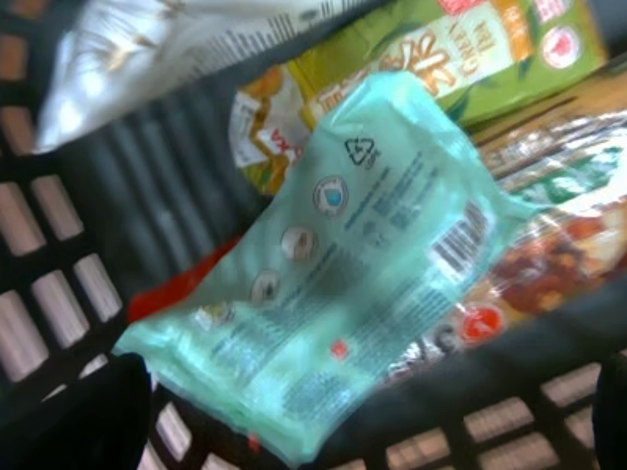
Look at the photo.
What is the fingertip distance to the green packet at (388, 223)? No need to be exact.
Answer: approx. 7cm
